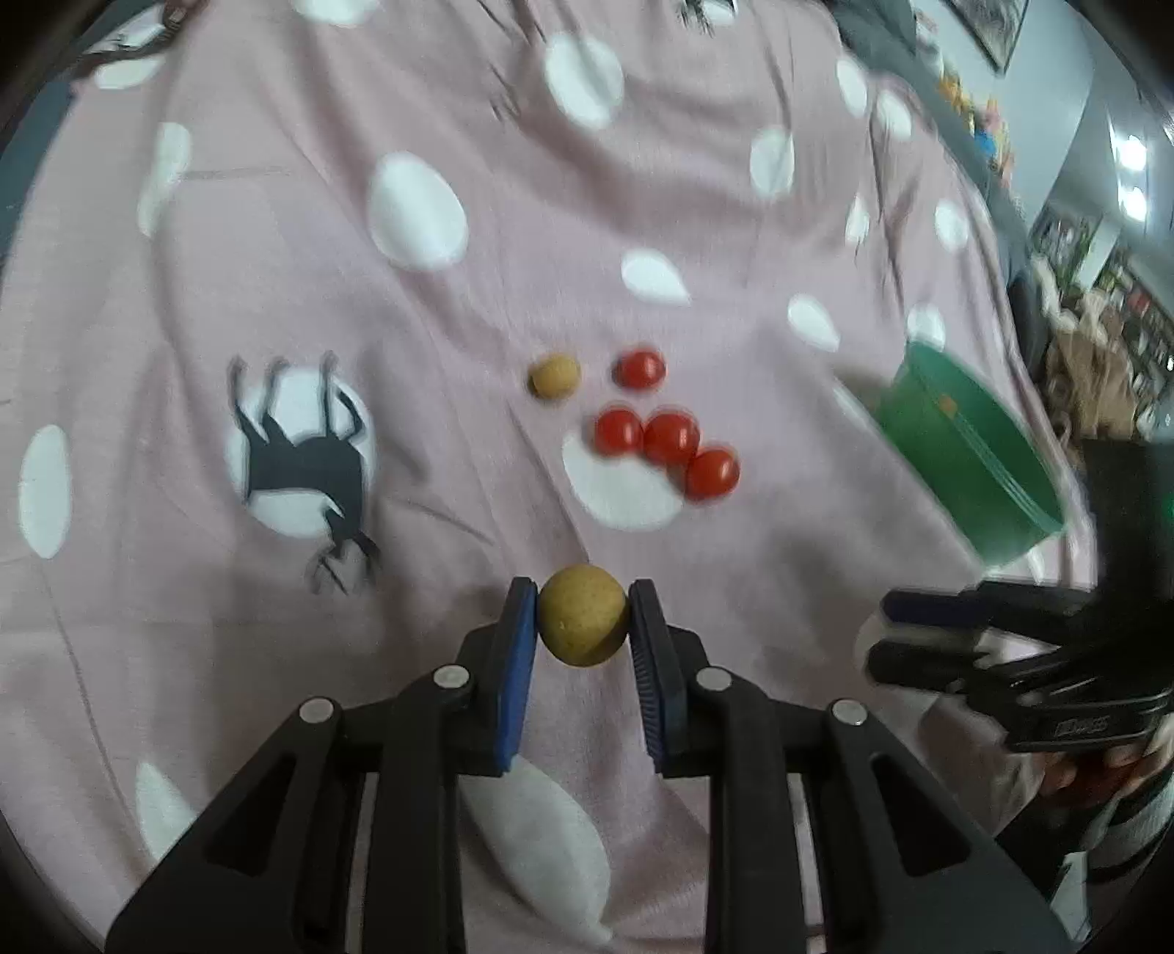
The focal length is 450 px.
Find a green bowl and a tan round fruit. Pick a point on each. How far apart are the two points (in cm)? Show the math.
Green bowl: at (967, 470), depth ≈ 20.2 cm
Tan round fruit: at (585, 614), depth ≈ 10.7 cm
Difference across the image ≈ 23.6 cm
Depth difference = 20.2 − 10.7 = 9.5 cm
Straight-line distance = √(difference across the image² + depth difference²) = √(23.6² + 9.5²) = 25.4 cm
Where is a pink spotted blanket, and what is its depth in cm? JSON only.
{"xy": [442, 307], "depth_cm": 22.2}
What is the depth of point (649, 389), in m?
0.270
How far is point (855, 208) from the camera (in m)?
0.408
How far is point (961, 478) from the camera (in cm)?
20.8
